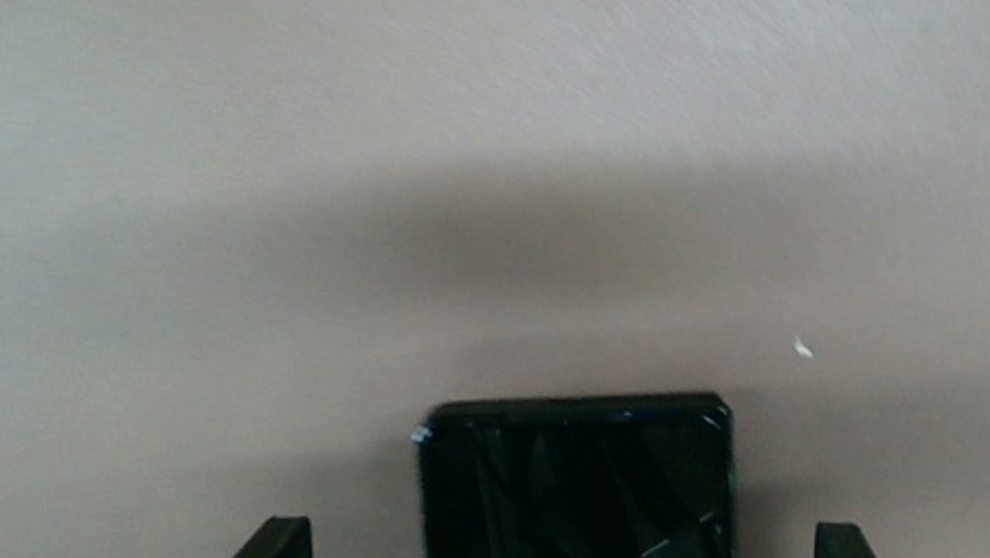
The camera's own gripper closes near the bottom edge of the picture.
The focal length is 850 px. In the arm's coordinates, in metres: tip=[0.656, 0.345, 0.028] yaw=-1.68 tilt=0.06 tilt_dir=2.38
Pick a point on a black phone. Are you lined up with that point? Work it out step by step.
Black phone: pixel (576, 512)
Going straight down, the gripper lands at: (576, 485)
Offset right in the image ≈ 0.000 m
Offset up in the image ≈ -0.006 m
Image right, in the arm's axes = (cos(yaw), sin(yaw)) = (cos(-1.68), sin(-1.68)) = (-0.109, -0.994)
Image up, in the arm's axes = (-sin(yaw), cos(yaw)) = (0.994, -0.109)
Move = offset right · image right + offset up · image up = 0.000 · (-0.109, -0.994) + (-0.006) · (0.994, -0.109) = (-0.006, 0.001) m
New position = tip + move = (0.656, 0.345) + (-0.006, 0.001) = (0.650, 0.346) m
Distance to move = √((-0.006)² + 0.001²) = 0.006 m
Lined up (within 0.02 m)? 0.006 < 0.02, so yes
